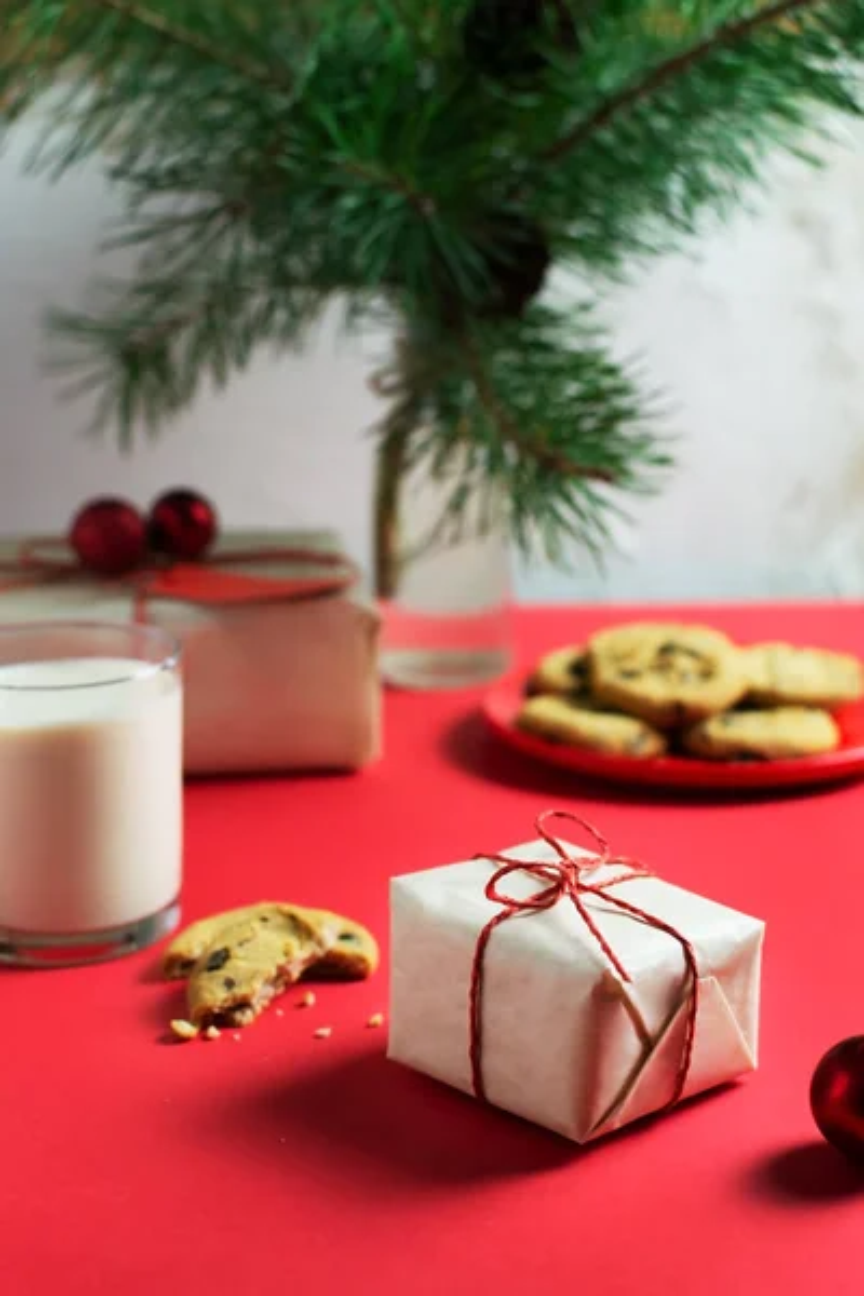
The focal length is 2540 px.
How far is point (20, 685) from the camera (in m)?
0.844
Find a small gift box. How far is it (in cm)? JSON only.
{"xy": [571, 986], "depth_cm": 71.1}
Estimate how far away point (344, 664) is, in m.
1.031
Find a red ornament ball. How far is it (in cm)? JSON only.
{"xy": [109, 536], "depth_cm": 106.7}
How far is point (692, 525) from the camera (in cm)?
137.7
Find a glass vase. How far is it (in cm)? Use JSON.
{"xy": [441, 582], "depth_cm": 115.8}
